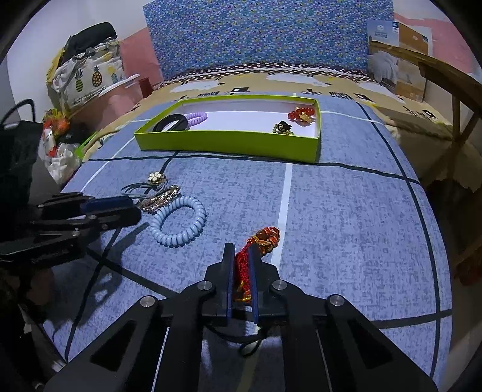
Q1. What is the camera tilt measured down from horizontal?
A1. About 46 deg.

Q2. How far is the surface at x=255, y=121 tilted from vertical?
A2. About 90 deg.

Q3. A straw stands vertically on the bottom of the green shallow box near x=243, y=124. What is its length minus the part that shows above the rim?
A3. About 3 centimetres.

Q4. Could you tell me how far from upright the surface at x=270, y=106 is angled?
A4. About 18 deg.

